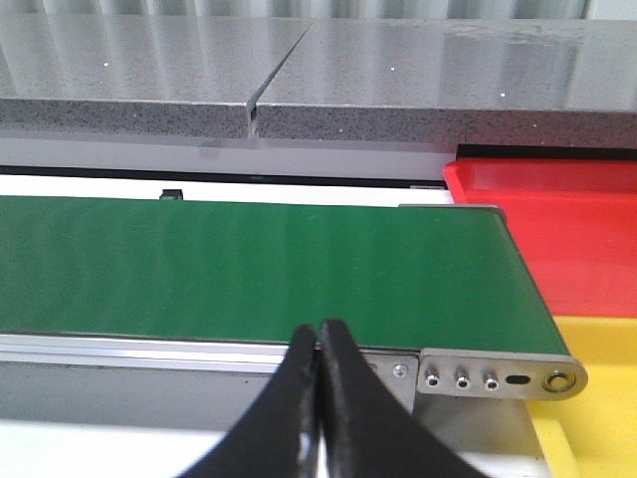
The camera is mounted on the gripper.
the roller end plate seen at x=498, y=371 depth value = 0.242 m
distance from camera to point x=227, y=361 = 0.256 m
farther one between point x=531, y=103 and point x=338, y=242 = point x=531, y=103
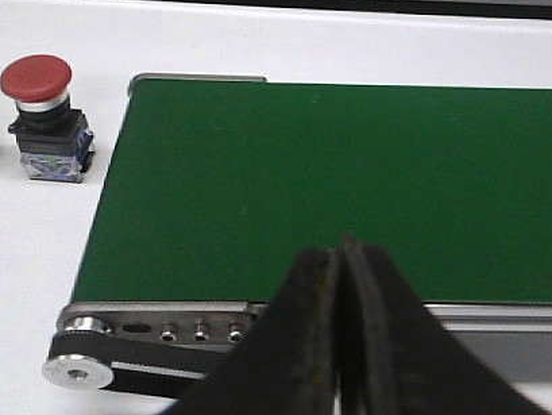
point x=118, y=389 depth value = 0.303 m
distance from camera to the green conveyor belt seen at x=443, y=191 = 0.339 m
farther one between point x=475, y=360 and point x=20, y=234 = point x=20, y=234
